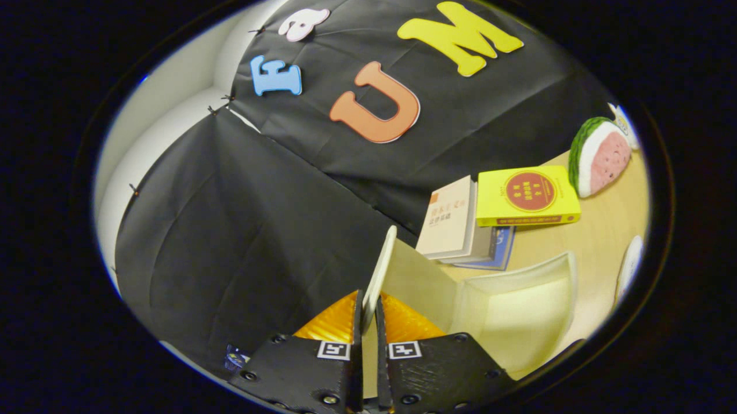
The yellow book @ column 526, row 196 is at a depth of 12.7 inches.
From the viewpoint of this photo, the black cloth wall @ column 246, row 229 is 30.4 inches away.
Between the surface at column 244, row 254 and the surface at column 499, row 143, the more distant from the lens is the surface at column 244, row 254.
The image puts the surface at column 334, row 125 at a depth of 29.6 inches.
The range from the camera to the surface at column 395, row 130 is 26.1 inches.
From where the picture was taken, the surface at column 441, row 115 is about 21.0 inches away.
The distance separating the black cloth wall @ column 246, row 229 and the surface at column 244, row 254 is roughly 5.6 inches.
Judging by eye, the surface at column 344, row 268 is 33.2 inches from the camera.
